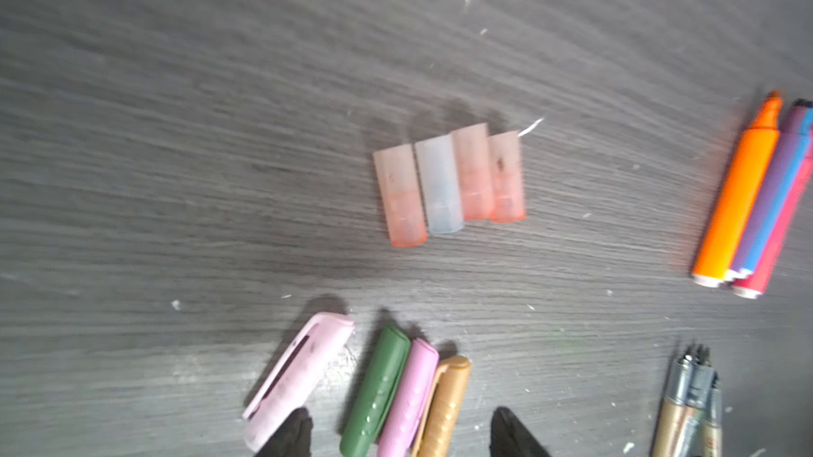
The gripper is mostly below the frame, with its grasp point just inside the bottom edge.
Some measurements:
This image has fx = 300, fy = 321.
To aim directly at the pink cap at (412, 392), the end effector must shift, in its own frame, down.
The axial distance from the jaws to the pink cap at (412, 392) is 35 mm.
